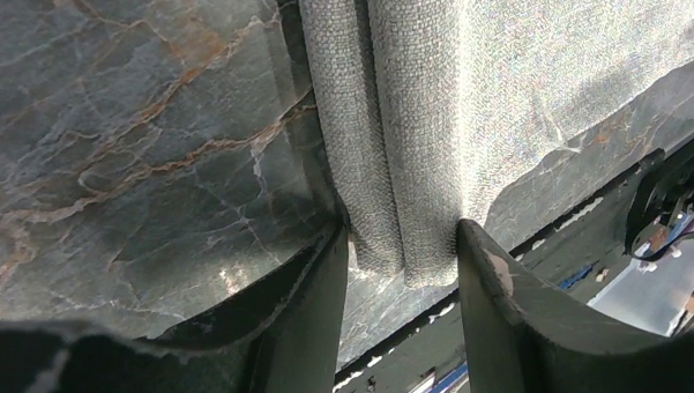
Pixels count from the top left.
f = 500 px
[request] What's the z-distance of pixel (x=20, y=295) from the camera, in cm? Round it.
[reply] That's 11 cm.
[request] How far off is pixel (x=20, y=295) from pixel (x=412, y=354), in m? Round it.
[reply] I'd say 0.16 m.
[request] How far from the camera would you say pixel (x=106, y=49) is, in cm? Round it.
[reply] Estimated at 9 cm.
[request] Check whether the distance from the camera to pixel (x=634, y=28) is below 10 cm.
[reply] no
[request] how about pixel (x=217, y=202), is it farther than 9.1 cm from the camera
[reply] yes
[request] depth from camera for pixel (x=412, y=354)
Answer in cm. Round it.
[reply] Its depth is about 23 cm.
